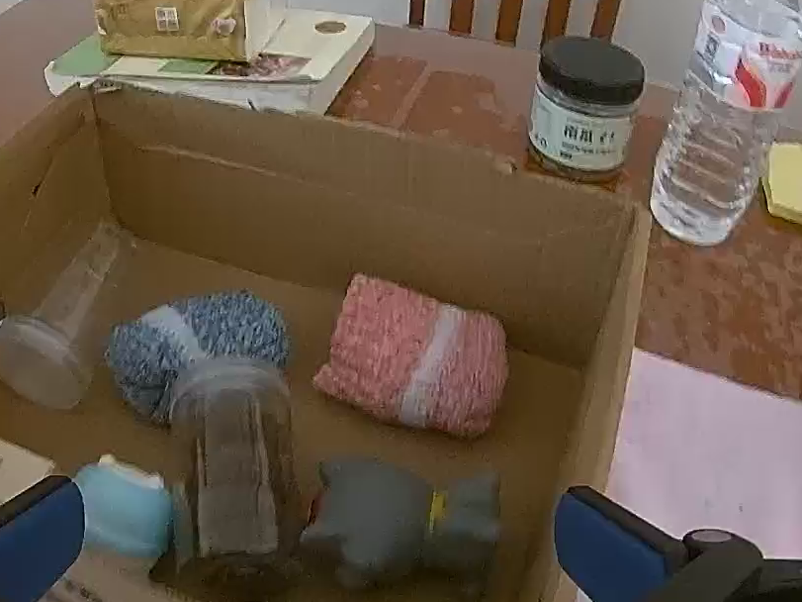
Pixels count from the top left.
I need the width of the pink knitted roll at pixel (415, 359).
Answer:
80 millimeters
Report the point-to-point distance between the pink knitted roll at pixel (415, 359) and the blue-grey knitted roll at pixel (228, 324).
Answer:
86 millimeters
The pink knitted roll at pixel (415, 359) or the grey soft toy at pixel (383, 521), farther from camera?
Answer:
the pink knitted roll
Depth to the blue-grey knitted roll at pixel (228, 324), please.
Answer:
336 millimeters
